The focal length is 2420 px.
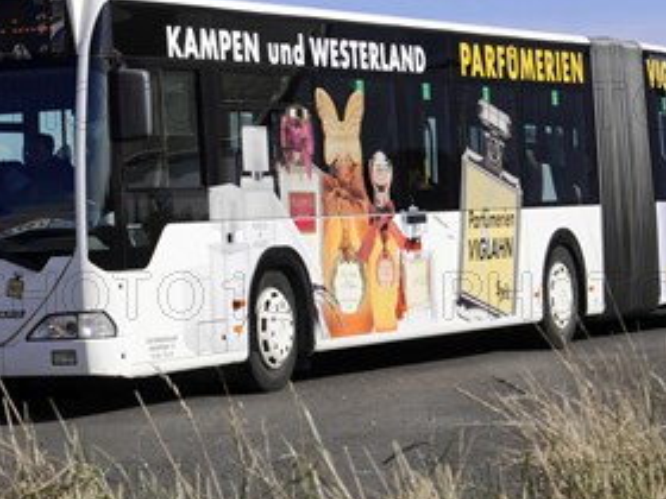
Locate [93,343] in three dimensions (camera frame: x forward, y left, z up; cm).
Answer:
(1526, 151, -59)

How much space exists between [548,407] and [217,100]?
8971 millimetres

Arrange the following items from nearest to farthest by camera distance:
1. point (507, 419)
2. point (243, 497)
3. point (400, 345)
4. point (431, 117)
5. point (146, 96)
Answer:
point (243, 497)
point (507, 419)
point (146, 96)
point (431, 117)
point (400, 345)

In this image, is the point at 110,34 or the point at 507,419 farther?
the point at 110,34

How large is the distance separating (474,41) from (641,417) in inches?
519

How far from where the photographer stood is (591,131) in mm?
23003

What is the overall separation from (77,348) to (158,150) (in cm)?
148

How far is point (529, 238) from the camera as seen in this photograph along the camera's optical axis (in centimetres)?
2135

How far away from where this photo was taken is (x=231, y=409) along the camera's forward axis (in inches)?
276

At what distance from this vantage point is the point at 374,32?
19125 millimetres

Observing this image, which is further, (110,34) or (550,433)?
(110,34)

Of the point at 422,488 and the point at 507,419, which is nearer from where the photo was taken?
the point at 422,488

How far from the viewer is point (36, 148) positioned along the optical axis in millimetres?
15438

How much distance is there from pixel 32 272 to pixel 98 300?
0.49 m

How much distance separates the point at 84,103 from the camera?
1534 centimetres

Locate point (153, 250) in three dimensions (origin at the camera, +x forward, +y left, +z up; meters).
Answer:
(15.71, 1.17, -0.01)

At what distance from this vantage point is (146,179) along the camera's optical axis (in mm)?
15677

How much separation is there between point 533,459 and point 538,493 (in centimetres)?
34

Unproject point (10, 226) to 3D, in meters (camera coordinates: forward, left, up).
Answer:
(15.44, 2.06, 0.14)

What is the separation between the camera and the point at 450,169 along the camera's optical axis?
65.6ft

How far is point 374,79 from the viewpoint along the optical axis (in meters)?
18.9

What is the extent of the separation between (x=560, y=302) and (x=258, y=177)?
5.77m

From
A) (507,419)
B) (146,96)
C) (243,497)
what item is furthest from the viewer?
(146,96)
